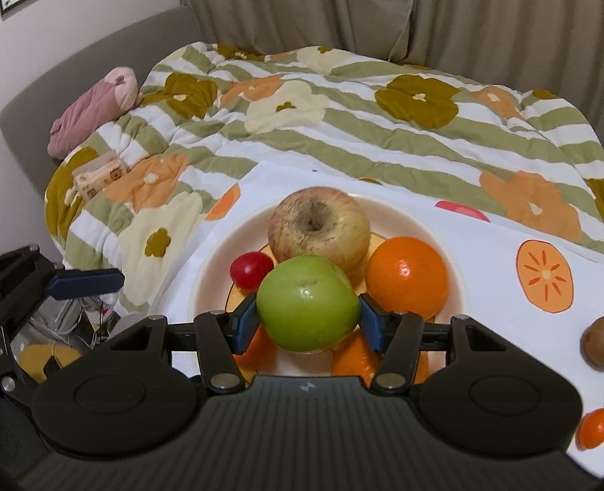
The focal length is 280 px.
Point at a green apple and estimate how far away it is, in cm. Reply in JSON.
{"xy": [308, 302], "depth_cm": 11.3}
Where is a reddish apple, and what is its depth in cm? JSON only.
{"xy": [319, 227], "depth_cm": 18.6}
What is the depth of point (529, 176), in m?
0.516
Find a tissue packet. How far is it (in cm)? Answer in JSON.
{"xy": [100, 178], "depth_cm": 59.7}
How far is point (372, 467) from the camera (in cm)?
3.3
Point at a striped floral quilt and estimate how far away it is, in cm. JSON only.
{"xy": [340, 113], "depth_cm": 70.4}
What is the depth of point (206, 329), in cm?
8.7
